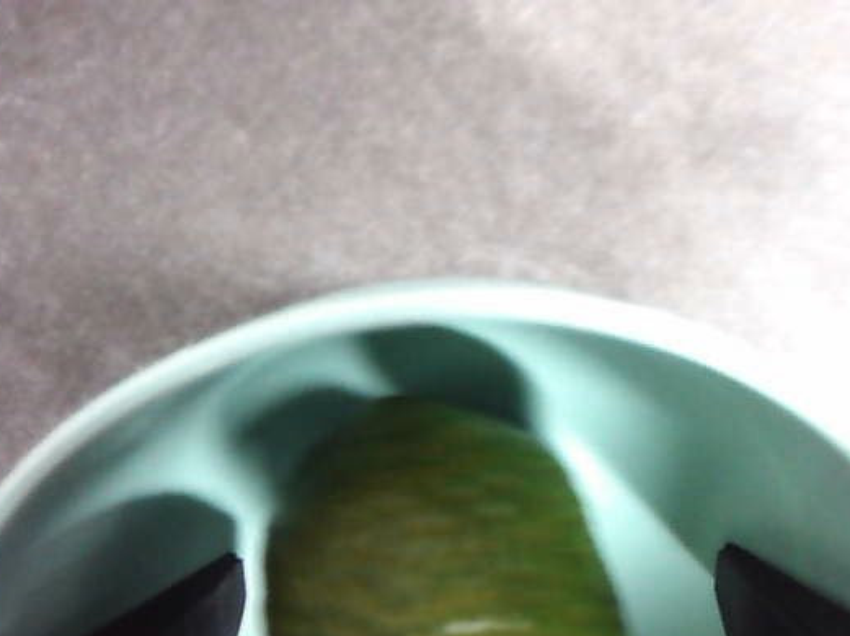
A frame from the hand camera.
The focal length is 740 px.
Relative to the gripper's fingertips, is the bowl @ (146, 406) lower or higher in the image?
In the image, the bowl @ (146, 406) appears higher than the gripper's fingertips.
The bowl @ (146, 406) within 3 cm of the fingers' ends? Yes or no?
no
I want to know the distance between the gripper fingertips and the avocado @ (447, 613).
The avocado @ (447, 613) lies roughly 1.2 in from the fingertips.
